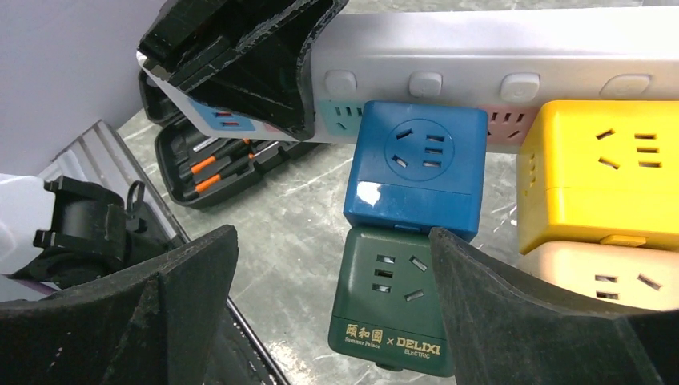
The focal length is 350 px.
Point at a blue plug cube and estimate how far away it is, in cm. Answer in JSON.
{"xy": [415, 176], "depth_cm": 15.3}
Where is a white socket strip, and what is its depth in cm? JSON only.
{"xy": [500, 62], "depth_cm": 14.8}
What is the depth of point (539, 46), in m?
0.143
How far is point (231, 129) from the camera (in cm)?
20.8
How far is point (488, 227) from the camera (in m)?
0.335
